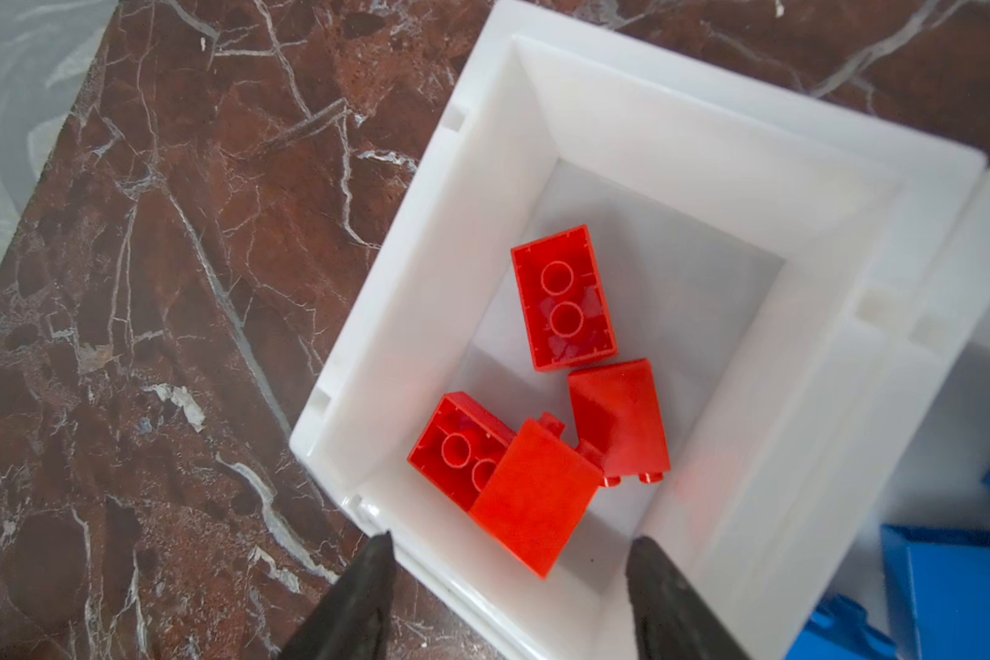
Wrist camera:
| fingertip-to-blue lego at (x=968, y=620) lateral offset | Right 0.137 m |
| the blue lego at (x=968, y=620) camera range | 0.125 m |
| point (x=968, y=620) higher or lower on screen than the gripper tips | Lower |
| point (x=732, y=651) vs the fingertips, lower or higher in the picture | Lower |
